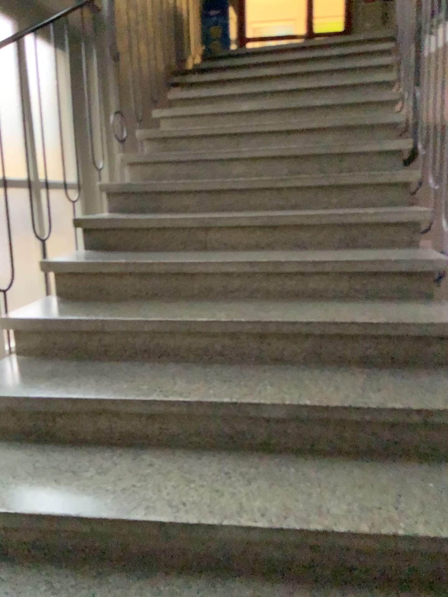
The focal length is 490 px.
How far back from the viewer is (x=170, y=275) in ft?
6.56

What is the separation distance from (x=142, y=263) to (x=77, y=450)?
0.83m

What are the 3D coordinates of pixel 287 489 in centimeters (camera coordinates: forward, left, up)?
(122, -16, -50)

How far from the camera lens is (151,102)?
359 cm

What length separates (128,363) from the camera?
1695 mm

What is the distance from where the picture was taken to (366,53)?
3.71 meters

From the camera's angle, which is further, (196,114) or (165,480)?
(196,114)

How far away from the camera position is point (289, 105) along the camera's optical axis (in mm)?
3363

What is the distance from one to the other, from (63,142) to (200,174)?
1.22 meters

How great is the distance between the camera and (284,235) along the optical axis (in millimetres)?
2215

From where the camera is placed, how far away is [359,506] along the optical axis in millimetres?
1153

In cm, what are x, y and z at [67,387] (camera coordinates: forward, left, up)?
(151, 48, -30)

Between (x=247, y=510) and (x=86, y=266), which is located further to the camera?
(x=86, y=266)

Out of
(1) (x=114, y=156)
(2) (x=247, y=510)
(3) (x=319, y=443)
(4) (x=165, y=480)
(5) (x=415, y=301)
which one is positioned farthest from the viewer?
(1) (x=114, y=156)

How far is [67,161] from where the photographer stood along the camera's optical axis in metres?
3.30

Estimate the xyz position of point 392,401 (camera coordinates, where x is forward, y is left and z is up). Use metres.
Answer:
(1.36, -0.47, -0.30)

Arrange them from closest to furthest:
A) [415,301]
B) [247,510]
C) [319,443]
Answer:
[247,510] → [319,443] → [415,301]

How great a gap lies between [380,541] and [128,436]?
76 cm

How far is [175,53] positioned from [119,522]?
3.78 meters

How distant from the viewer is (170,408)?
1.43 m

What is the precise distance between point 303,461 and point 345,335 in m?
0.46

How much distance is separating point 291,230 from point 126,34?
7.20ft

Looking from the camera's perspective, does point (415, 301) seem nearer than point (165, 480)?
No
